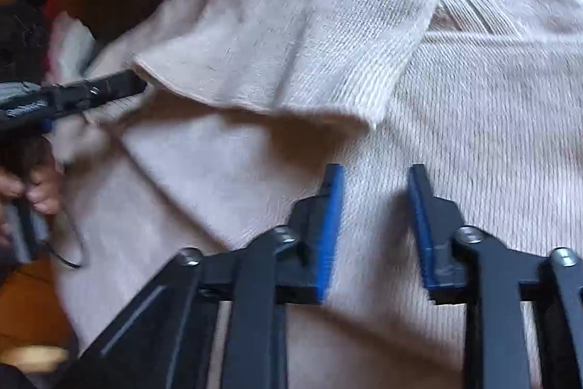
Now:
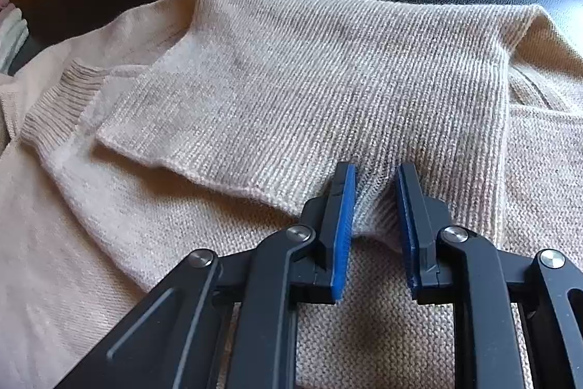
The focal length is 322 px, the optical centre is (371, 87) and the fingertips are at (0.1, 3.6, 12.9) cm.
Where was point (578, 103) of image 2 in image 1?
[531, 24]
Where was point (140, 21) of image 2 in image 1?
[175, 7]
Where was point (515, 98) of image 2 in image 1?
[453, 25]
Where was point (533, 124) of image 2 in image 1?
[455, 49]
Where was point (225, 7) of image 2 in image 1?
out of view
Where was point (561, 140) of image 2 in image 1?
[485, 64]
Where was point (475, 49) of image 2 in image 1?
out of view
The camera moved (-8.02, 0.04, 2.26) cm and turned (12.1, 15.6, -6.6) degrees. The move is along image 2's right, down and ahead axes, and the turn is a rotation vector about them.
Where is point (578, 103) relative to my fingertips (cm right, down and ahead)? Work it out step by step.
Same point in image 1: (531, 24)
Lens distortion: too large to triangulate
Depth by eye ≈ 15.6 cm
Right of the camera ≈ 11.9 cm
Down from the camera ≈ 0.9 cm
From the fingertips = (right, down, depth) − fingertips = (11.9, 0.9, 15.6) − (0.1, 3.6, 12.9) = (11.8, -2.7, 2.7) cm
Between the fingers? no
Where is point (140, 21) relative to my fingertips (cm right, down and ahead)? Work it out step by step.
Same point in image 1: (175, 7)
Lens distortion: too large to triangulate
Depth by eye ≈ 23.3 cm
Right of the camera ≈ -21.1 cm
Down from the camera ≈ -6.1 cm
From the fingertips = (right, down, depth) − fingertips = (-21.1, -6.1, 23.3) − (0.1, 3.6, 12.9) = (-21.2, -9.7, 10.4) cm
Between the fingers? no
